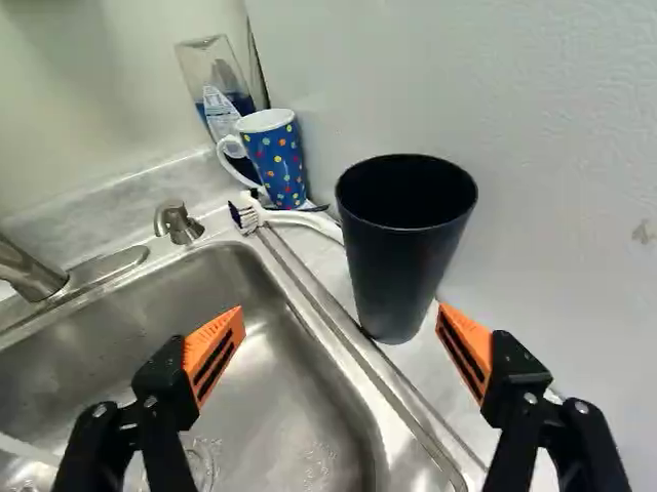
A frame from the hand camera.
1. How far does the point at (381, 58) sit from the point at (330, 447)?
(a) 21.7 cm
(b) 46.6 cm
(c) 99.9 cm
(b)
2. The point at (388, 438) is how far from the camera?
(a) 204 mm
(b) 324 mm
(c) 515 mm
(a)
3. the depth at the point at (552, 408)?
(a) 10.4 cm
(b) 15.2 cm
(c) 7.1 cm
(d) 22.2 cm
(a)
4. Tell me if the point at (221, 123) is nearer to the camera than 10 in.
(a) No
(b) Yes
(a)
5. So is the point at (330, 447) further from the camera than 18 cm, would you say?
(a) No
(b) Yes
(b)
